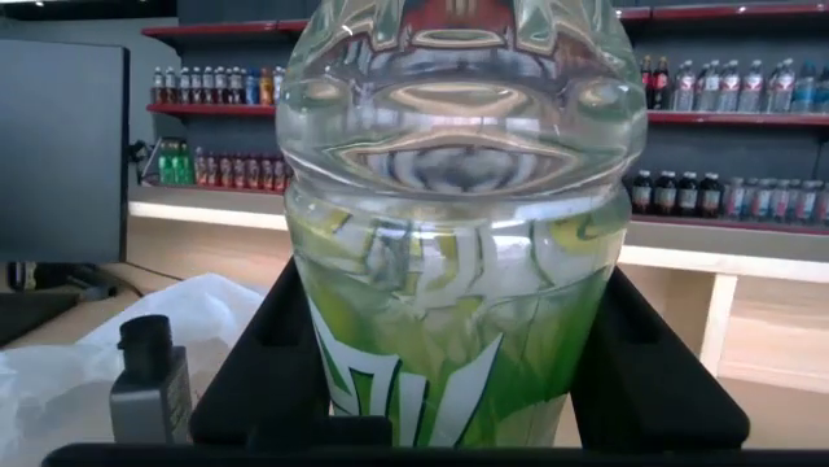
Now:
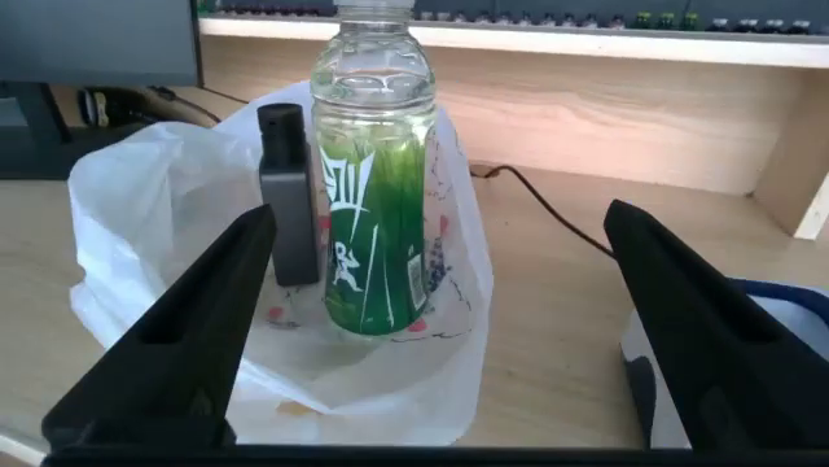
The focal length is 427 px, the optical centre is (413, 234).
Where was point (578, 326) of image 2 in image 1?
out of view
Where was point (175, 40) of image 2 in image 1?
[96, 225]
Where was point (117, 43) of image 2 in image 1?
[39, 227]
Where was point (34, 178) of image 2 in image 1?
out of view
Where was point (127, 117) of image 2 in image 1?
[56, 279]
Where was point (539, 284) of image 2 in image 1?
out of view
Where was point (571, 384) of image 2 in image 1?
out of view
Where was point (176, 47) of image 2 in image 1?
[96, 231]
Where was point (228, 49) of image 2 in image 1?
[157, 226]
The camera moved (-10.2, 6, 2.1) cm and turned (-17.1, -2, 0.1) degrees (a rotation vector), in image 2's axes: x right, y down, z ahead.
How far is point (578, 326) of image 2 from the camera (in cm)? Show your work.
In image 1: out of view, so can't triangulate
Depth: about 30.5 cm
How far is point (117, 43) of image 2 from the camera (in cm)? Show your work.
In image 1: (39, 227)
Lens distortion: small
Corrected for the turn = (39, 227) rotated by (17.1, 2, -0.1) degrees = (47, 98)
Shift in x = 47 - 117 = -70 px
Pixels from centre = 47 - 413 = -366 px
Depth = (focal length * move right - pixels from centre * move ahead) / shift = (427 * (-10.2) - (-366) * 2.1) / (-70) = (-4355.4 - (-768.6)) / (-70) = -3586.8 / (-70) = 51.2 cm
